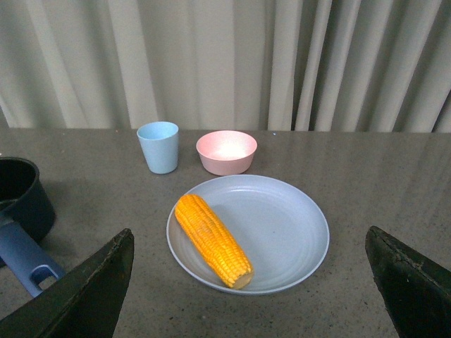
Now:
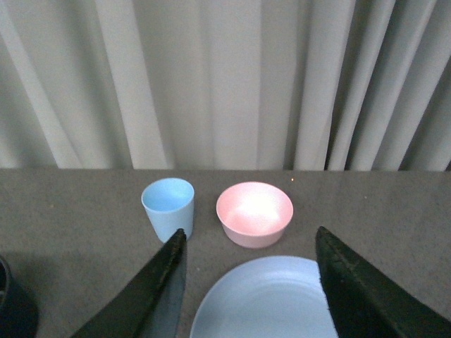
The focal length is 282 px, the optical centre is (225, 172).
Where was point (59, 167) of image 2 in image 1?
[67, 126]
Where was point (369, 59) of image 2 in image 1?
[319, 31]
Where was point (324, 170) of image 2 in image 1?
[291, 130]
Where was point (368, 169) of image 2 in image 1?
[328, 129]
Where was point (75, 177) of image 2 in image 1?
[81, 134]
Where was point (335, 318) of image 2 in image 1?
on the gripper
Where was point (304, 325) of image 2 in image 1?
[256, 217]
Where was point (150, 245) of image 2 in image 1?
[143, 175]
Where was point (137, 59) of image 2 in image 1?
[135, 29]
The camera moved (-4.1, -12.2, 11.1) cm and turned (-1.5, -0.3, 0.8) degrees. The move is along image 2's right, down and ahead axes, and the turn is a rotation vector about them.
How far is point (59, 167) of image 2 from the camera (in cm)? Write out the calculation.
Same point in image 1: (67, 126)
Lens distortion: small
With the camera's turn undone = (67, 126) rotated by (1.5, 0.3, -0.8) degrees = (68, 121)
Shift in y = 121 − 167 = -46 px
Pixels from centre = 121 − 172 = -51 px
Depth = (focal length × move down − pixels from centre × move ahead) ÷ shift = (282 × (-12.2) − (-51) × 11.1) ÷ (-46) = (-3440.4 − (-566.1)) ÷ (-46) = -2874.3 ÷ (-46) = 62.5 cm
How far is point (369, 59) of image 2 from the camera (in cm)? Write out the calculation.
Same point in image 1: (319, 31)
Lens distortion: small
With the camera's turn undone = (319, 31) rotated by (1.5, 0.3, -0.8) degrees = (320, 20)
Shift in x = 320 − 369 = -49 px
Pixels from centre = 320 − 225 = 95 px
Depth = (focal length × move right − pixels from centre × move ahead) ÷ shift = (282 × (-4.1) − 95 × 11.1) ÷ (-49) = (-1156.2 − 1054.5) ÷ (-49) = -2210.7 ÷ (-49) = 45.1 cm
